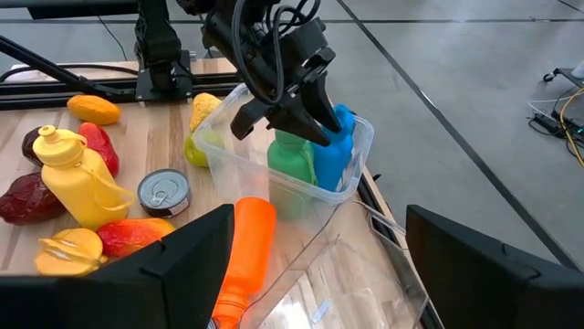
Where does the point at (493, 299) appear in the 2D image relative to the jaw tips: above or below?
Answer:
The point at (493, 299) appears below the jaw tips in the 2D image.
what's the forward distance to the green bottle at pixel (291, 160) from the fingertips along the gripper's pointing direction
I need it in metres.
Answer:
0.316 metres from the fingertips.
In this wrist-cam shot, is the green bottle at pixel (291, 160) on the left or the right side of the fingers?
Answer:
Left, no doubt.
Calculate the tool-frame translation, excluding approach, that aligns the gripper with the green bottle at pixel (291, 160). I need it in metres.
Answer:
It's 0.012 metres to the left and 0.092 metres down.
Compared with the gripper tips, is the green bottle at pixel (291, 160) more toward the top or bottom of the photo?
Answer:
The green bottle at pixel (291, 160) is closer to the top edge than the gripper tips.
